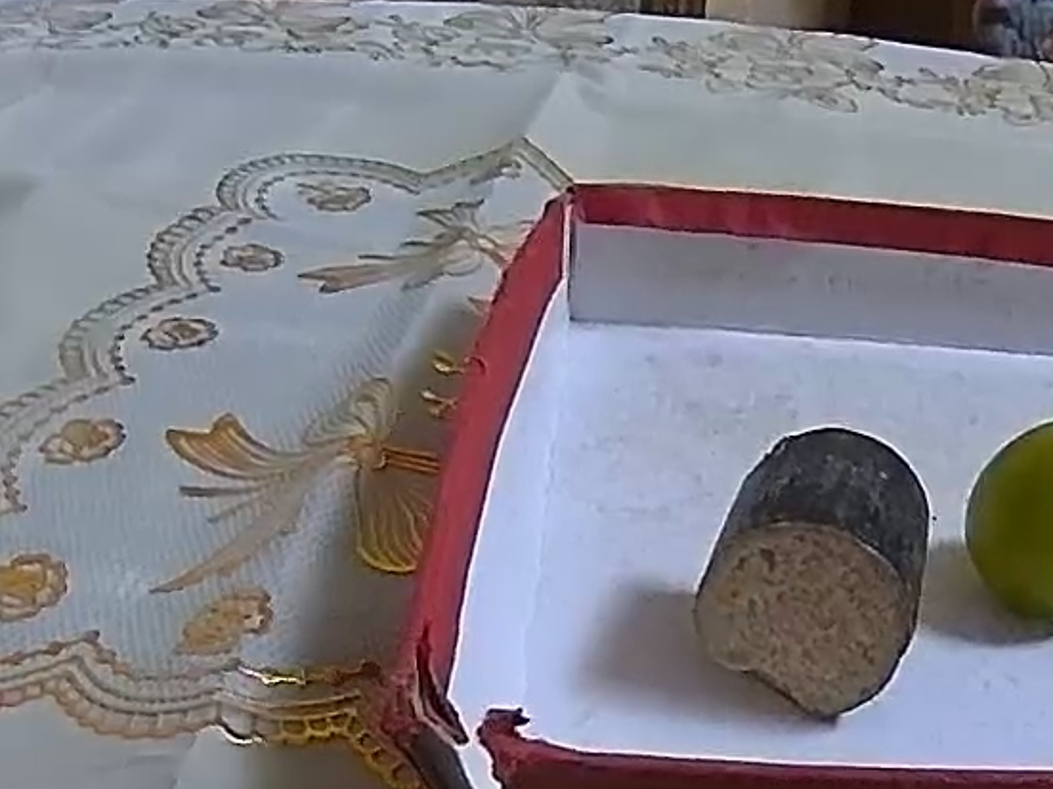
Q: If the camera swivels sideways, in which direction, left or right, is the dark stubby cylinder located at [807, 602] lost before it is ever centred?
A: Left
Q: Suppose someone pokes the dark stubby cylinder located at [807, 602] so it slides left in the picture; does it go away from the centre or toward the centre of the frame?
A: Toward the centre
